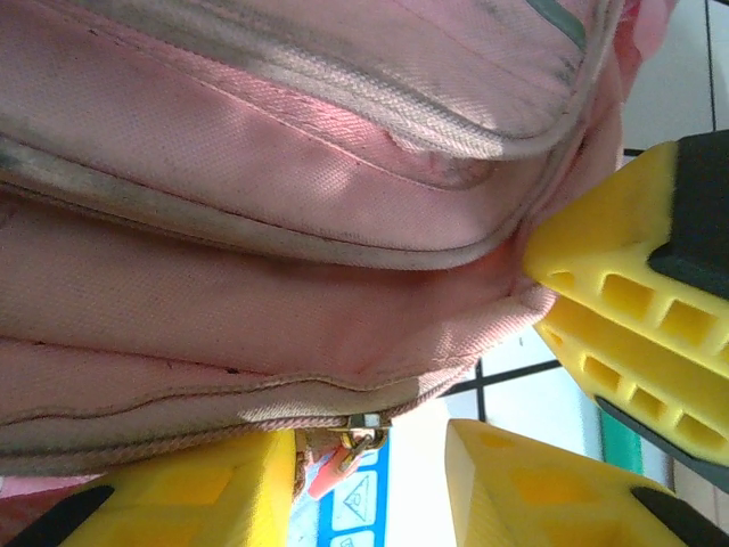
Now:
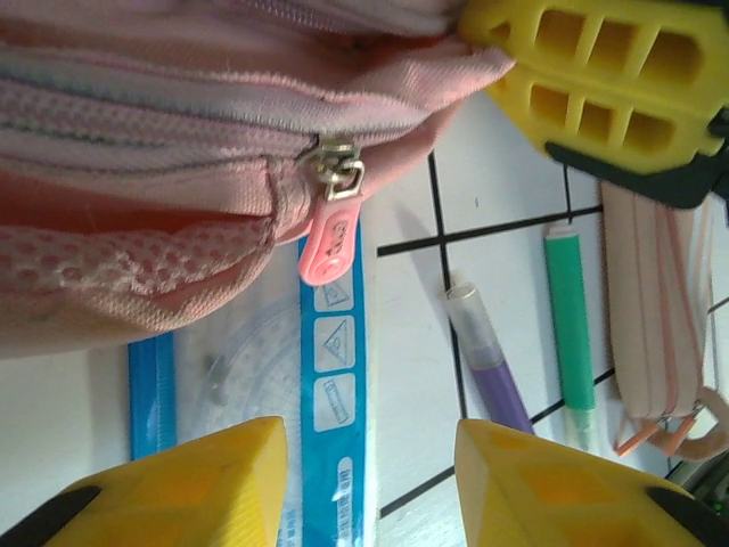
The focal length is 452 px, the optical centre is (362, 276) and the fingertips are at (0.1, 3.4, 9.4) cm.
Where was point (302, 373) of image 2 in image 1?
[319, 532]
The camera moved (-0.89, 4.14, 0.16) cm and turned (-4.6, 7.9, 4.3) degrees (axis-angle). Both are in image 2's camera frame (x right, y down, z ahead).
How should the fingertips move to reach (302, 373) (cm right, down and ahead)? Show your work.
In image 1: (319, 532)
Lens distortion: small
With the camera's turn undone = (319, 532) rotated by (4.6, -7.9, -4.3) degrees = (276, 495)
Shift in y = 495 − 373 = 122 px
Pixels from centre = 495 − 276 = 219 px
Depth = (focal length × move down − pixels from centre × move ahead) / shift = (452 × 4.14 − 219 × 0.16) / 122 = (1871.28 − 35.04) / 122 = 1836.24 / 122 = 15.1 cm
Right of the camera = (x − centre x) × depth / focal length = (302 − 362) × 15.1 / 452 = -2.0 cm
Down from the camera = (y − centre y) × depth / focal length = (373 − 276) × 15.1 / 452 = 3.2 cm
From the fingertips = (right, down, depth) − fingertips = (-2.0, 3.2, 15.1) − (0.1, 3.4, 9.4) = (-2.1, -0.2, 5.7) cm
Between the fingers? no
